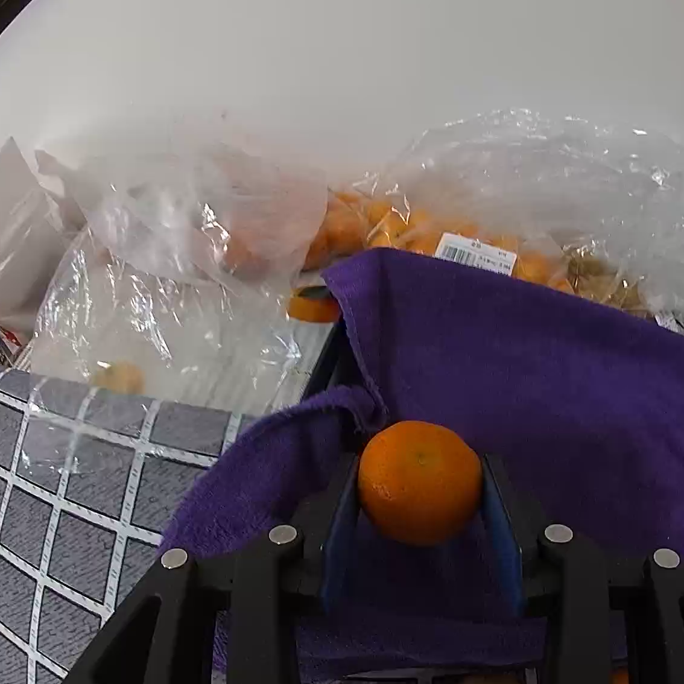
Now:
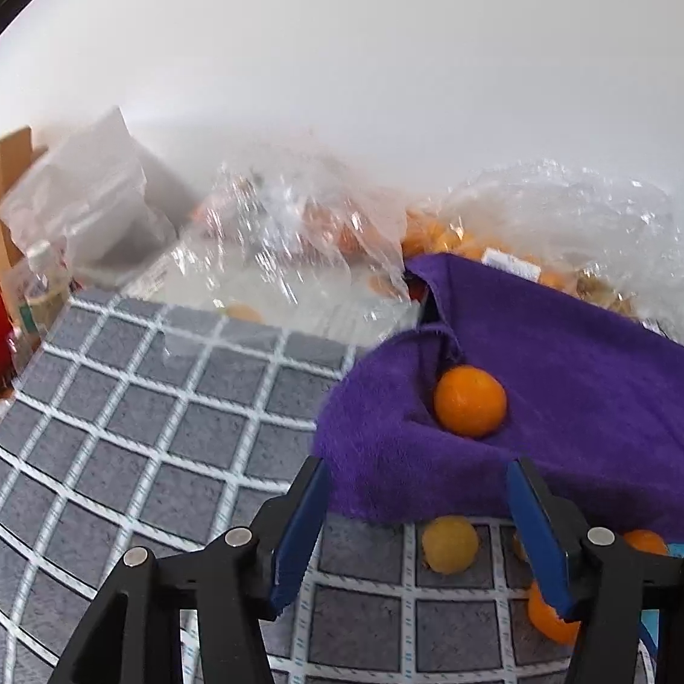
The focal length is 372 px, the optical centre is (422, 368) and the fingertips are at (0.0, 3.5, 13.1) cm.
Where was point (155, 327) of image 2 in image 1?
[29, 413]
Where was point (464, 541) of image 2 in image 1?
out of view
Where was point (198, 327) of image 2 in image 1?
[65, 408]
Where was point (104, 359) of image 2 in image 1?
out of view
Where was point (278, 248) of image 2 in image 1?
[162, 277]
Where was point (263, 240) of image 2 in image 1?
[138, 276]
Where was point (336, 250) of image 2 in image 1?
[228, 269]
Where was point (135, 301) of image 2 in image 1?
[18, 376]
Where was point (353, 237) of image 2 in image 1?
[249, 250]
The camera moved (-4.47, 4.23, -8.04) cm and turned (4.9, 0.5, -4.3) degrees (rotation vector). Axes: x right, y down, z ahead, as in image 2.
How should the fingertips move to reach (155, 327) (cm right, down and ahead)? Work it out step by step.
Same point in image 1: (29, 413)
Lens distortion: too large to triangulate
Depth: about 18.7 cm
Right of the camera: about -16.7 cm
Down from the camera: about -2.5 cm
From the fingertips = (right, down, depth) - fingertips = (-16.7, -2.5, 18.7) - (0.0, 3.5, 13.1) = (-16.7, -6.0, 5.6) cm
Between the fingers? no
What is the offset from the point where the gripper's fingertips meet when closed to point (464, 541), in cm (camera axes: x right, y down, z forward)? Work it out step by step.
Same point in image 1: out of view, so can't triangulate
Depth: about 14.2 cm
Right of the camera: about 1.8 cm
Down from the camera: about 7.2 cm
From the fingertips = (right, down, depth) - fingertips = (1.8, 7.2, 14.2) - (0.0, 3.5, 13.1) = (1.8, 3.7, 1.1) cm
Between the fingers? no
